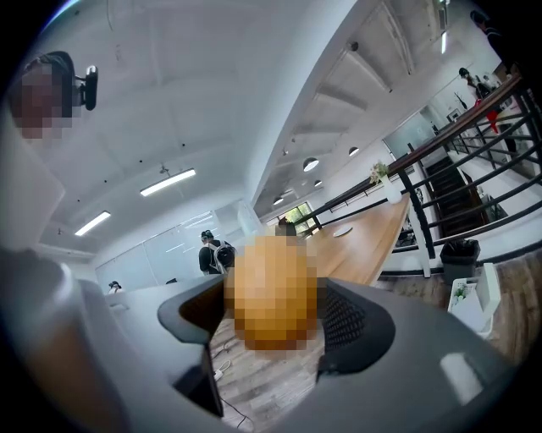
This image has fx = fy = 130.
The estimated depth of the surface at [181, 279] from the camera is 277 centimeters.
The distance from the camera to the surface at [357, 114] is 404 centimeters.
Out of the surface at [324, 193] and the surface at [201, 123], closest to the camera is the surface at [201, 123].
The surface at [250, 170] appears at a camera distance of 308 centimeters.
